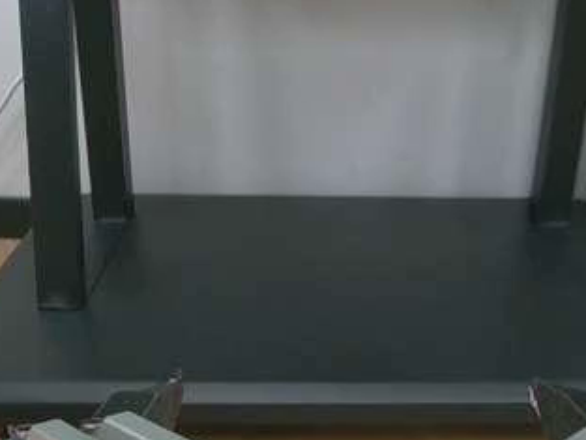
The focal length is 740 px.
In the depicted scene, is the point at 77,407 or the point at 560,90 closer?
the point at 77,407

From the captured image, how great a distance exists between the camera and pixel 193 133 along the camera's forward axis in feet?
3.173

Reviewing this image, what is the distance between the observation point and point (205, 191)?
39.12 inches

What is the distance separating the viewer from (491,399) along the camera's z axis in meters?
0.566

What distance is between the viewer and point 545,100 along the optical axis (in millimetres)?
840

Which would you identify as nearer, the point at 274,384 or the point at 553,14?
the point at 274,384

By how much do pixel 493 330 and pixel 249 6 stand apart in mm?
499

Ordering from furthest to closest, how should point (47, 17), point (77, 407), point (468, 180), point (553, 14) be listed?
point (468, 180), point (553, 14), point (47, 17), point (77, 407)

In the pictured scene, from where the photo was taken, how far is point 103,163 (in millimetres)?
842

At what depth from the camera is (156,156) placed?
0.980 metres

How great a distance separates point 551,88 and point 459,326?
33.2cm

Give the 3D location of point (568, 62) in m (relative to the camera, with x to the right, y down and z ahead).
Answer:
(0.305, -0.174, 0.798)

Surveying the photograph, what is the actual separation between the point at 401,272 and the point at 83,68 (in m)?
0.405

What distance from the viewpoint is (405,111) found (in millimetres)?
946

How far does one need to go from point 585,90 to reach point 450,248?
0.231m

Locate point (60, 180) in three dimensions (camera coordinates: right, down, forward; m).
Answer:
(-0.205, -0.035, 0.656)

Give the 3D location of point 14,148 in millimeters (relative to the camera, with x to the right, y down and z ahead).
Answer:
(-370, -95, 987)

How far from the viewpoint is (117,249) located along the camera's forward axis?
31.54 inches

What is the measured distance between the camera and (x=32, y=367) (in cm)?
59.9

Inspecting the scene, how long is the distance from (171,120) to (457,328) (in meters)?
0.489

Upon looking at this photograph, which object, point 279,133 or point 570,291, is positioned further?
point 279,133

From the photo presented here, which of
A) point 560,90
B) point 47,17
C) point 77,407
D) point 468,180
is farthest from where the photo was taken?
point 468,180

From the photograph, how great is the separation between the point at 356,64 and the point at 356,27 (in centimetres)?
4.7
